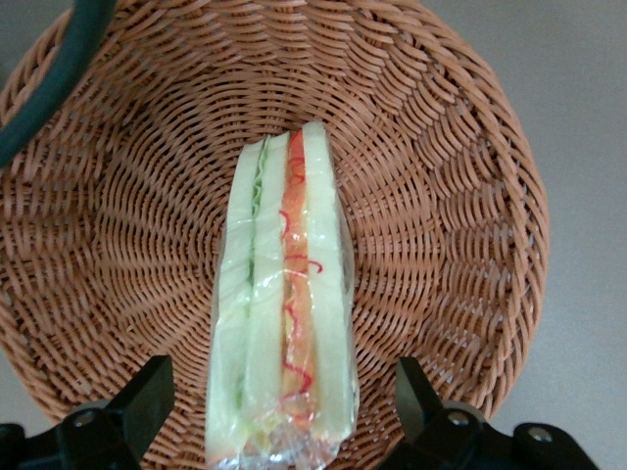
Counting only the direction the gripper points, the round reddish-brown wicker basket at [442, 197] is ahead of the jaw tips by 2.5 in.
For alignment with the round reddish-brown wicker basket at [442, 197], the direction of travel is right.
